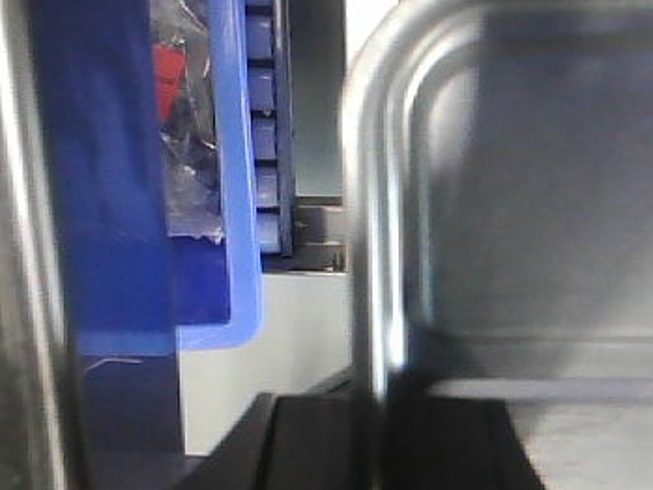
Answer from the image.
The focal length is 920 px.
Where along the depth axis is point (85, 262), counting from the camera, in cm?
Point (85, 262) sits about 11.2 cm away.
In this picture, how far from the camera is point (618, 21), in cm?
I'd say 9.6 cm.
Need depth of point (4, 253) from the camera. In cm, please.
Its depth is about 10.5 cm.
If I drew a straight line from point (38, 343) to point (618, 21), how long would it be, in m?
It's about 0.073 m.
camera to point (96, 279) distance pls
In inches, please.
Approximately 4.5 in.
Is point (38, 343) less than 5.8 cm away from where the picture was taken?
no
